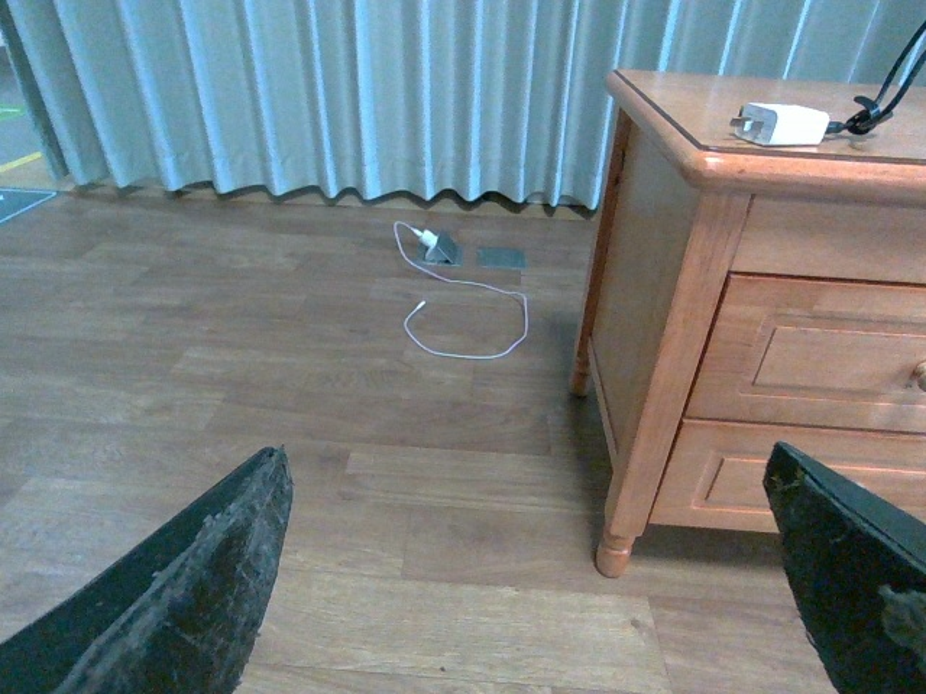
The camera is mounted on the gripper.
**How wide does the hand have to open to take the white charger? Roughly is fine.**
My estimate is 3 centimetres.

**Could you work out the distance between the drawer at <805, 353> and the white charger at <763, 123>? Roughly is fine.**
The distance is about 20 centimetres.

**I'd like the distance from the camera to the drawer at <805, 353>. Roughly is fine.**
Estimated at 48 centimetres.

